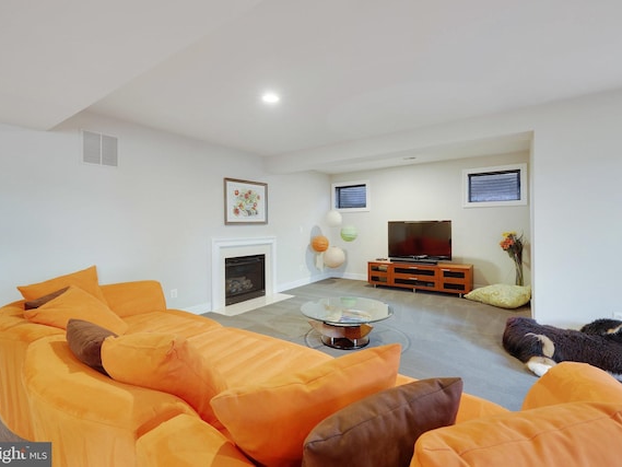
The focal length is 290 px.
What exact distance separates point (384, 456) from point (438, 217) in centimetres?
547

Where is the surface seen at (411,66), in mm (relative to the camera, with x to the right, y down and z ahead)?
(770, -1270, 2192)

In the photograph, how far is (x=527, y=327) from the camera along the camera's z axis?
2.70m

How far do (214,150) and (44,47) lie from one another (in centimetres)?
283

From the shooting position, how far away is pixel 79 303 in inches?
82.0

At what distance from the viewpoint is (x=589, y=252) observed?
2650mm

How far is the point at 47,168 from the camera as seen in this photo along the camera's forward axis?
115 inches

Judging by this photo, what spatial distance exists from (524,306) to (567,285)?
1652 millimetres

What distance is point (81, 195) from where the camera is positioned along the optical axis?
10.3ft

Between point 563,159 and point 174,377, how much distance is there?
3.59 meters

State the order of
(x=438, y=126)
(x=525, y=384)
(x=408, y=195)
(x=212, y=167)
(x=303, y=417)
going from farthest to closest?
(x=408, y=195)
(x=212, y=167)
(x=438, y=126)
(x=525, y=384)
(x=303, y=417)

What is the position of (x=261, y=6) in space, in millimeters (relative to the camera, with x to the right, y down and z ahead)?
(-260, -1231, 1607)

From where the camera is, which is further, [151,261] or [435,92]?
[151,261]

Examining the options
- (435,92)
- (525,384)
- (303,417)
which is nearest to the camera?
(303,417)

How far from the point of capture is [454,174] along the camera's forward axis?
5340mm

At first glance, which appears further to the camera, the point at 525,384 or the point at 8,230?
the point at 8,230

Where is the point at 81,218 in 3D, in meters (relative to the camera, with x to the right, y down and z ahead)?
(-2.33, -0.16, 3.14)

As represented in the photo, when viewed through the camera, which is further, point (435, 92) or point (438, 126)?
point (438, 126)

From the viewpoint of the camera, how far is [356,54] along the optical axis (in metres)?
2.04

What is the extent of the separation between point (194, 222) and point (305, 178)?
8.78 feet

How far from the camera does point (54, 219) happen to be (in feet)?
9.73

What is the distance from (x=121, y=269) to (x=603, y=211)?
495 centimetres

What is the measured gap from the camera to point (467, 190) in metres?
5.24
